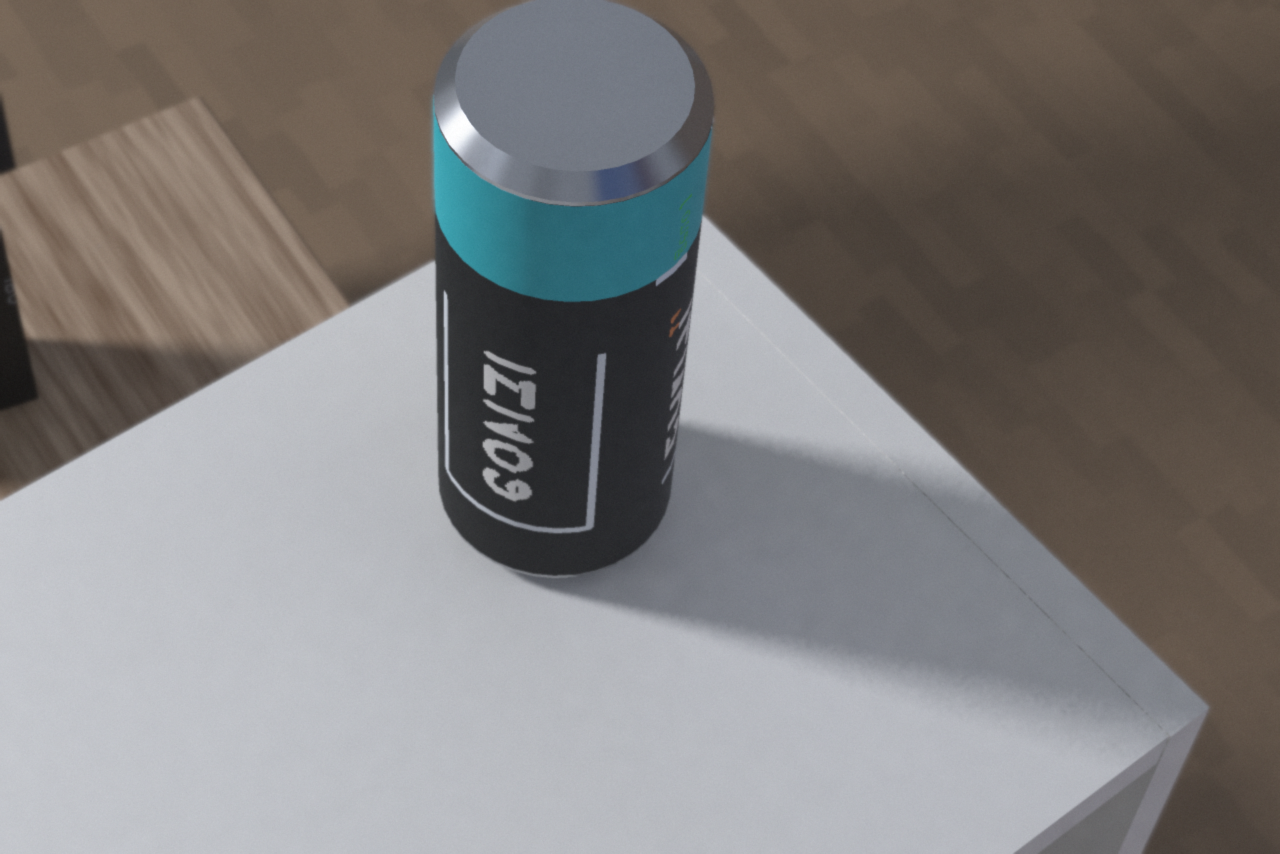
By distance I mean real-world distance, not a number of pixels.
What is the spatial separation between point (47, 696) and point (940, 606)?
7.75 inches

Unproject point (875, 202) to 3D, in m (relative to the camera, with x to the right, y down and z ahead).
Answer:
(0.182, -0.173, 1.976)

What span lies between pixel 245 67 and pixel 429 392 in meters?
1.471

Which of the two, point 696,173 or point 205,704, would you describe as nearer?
point 696,173

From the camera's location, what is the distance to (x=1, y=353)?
1.034 meters

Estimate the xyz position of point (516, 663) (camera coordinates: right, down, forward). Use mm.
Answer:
(-27, 52, 560)

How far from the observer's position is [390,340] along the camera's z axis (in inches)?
24.05

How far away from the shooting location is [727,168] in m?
1.989

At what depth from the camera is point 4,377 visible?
104.6 cm

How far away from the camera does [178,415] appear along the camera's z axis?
594mm

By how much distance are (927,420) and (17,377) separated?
92.9 cm

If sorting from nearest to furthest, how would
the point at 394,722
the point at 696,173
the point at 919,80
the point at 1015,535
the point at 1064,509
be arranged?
the point at 696,173 → the point at 394,722 → the point at 1015,535 → the point at 1064,509 → the point at 919,80

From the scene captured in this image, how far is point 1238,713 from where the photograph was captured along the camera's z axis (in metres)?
1.723

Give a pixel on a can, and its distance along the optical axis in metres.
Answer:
[564, 277], 0.485 metres

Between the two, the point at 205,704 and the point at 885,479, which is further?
the point at 885,479

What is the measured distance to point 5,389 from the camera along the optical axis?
1.052m

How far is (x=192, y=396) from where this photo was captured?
23.54 inches

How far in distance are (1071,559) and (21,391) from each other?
3.038 feet
